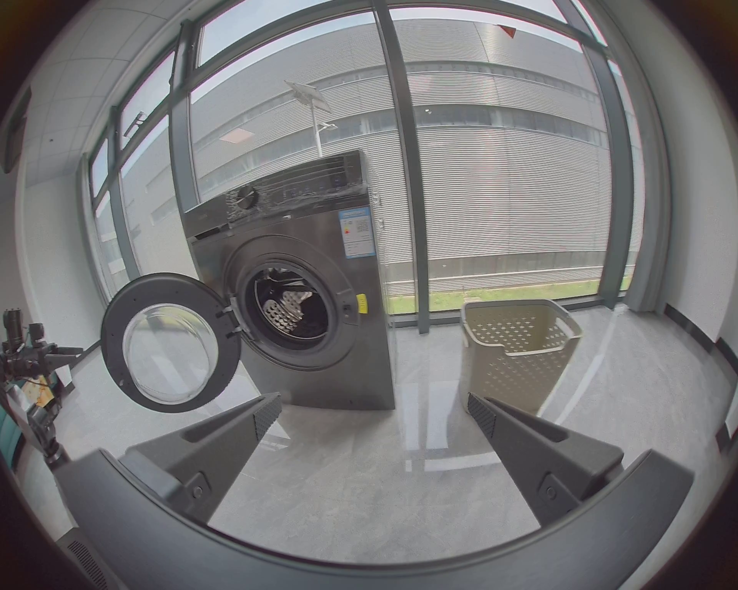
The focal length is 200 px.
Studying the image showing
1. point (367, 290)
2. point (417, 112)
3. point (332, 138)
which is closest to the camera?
point (367, 290)

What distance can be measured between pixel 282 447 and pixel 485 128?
163.2 cm

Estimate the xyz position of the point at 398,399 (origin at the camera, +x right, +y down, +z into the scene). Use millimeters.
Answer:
(116, 424, 747)

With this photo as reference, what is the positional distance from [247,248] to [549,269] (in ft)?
5.08

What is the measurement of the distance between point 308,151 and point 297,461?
55.67 inches

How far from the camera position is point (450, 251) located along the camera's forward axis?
1.02 m

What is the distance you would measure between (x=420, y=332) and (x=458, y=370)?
343 mm

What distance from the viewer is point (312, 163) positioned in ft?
1.26

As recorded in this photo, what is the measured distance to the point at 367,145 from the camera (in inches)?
34.97

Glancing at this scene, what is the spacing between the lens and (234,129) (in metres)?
0.87

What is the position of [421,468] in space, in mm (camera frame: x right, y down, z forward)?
(161, 535, 482)

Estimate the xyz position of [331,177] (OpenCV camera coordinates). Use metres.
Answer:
(-0.081, -0.251, 0.387)

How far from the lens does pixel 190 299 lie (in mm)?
455

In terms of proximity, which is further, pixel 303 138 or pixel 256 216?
pixel 303 138

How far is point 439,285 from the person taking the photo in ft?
3.67

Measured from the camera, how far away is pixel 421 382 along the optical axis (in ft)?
2.66

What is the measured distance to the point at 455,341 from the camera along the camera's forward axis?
1.02 m

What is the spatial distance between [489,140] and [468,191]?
286 mm

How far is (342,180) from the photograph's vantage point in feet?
1.26

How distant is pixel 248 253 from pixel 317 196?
0.848 feet

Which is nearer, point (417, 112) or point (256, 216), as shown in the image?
point (256, 216)

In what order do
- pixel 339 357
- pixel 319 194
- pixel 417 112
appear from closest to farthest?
pixel 319 194
pixel 339 357
pixel 417 112
